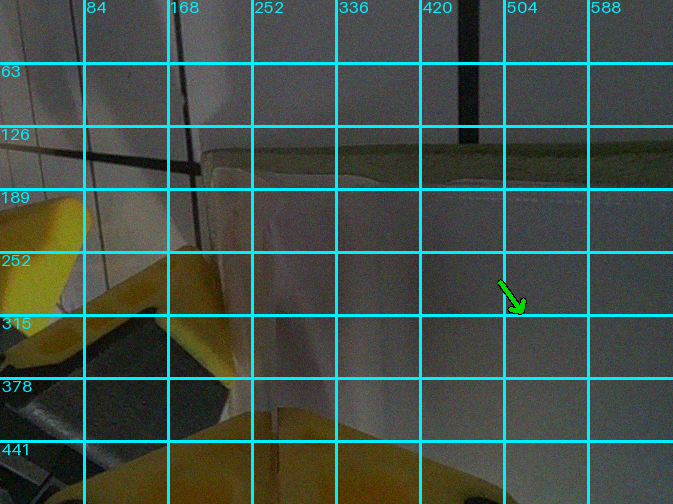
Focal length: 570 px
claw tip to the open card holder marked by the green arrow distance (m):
0.044
